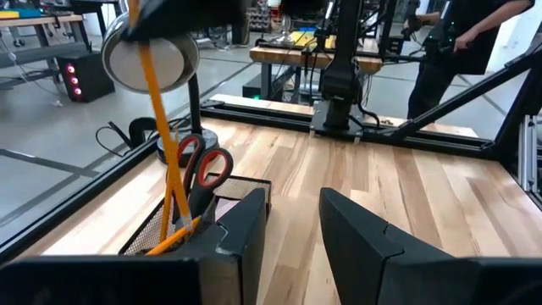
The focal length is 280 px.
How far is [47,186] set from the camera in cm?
186.0

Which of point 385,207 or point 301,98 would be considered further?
point 301,98

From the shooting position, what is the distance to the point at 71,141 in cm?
241.7

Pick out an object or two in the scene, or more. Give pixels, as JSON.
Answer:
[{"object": "slanting yellow-orange pencil", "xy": [174, 240]}, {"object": "person", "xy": [461, 42]}]

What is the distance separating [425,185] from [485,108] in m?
3.641

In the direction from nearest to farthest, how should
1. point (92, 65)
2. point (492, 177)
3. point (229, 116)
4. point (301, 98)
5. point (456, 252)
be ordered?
point (456, 252), point (492, 177), point (229, 116), point (301, 98), point (92, 65)

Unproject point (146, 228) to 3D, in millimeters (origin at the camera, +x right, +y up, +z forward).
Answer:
(-128, -75, 278)

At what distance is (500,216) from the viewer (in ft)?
1.465

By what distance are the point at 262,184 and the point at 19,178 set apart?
7.633 feet

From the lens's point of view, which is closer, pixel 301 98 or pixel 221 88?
pixel 301 98

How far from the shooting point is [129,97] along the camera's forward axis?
3.354 meters

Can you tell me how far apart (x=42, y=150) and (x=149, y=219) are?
2658 mm

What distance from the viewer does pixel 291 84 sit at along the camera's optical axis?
2.732 meters

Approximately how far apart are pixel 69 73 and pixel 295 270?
3.655 metres

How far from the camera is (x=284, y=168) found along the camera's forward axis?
1.802ft

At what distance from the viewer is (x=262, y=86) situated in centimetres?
177.4

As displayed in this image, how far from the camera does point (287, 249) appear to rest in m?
0.377

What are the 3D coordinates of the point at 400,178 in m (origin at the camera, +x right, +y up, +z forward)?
(0.250, -0.046, 0.533)
